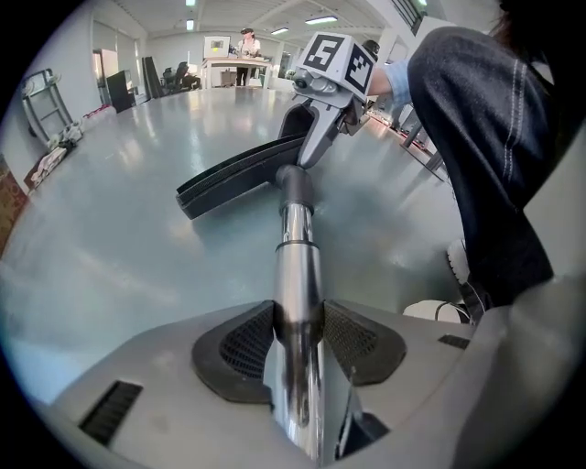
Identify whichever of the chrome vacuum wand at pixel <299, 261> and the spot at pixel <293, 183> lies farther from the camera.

spot at pixel <293, 183>

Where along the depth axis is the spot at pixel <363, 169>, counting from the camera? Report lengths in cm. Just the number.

40.4

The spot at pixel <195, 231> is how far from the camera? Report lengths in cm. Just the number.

17.3

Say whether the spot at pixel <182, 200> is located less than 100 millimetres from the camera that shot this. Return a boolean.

False

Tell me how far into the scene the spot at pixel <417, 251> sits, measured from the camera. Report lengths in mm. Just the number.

258

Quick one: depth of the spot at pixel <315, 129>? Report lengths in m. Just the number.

0.175

